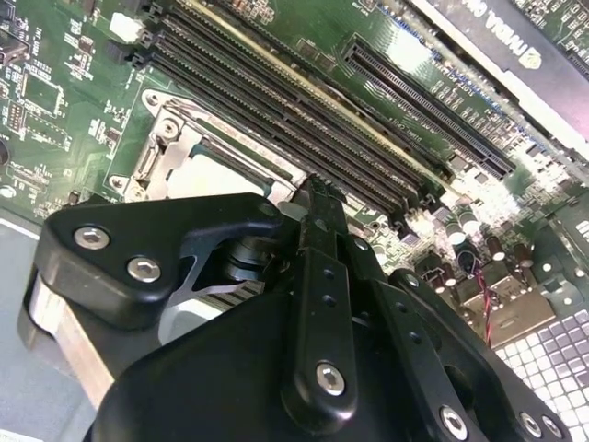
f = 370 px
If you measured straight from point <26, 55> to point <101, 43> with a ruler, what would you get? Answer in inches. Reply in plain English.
The 3D distance between point <26, 55> and point <101, 43> comes to 1.5 inches.
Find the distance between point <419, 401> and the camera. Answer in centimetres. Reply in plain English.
In camera coordinates, point <419, 401> has a depth of 6.5 centimetres.
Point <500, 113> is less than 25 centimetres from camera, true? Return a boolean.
true
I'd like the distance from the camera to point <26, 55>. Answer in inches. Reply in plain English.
Point <26, 55> appears at a camera distance of 6.2 inches.
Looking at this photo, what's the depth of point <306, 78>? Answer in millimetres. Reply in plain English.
Point <306, 78> is at a depth of 149 millimetres.
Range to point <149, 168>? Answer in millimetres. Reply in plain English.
The range from the camera to point <149, 168> is 181 millimetres.
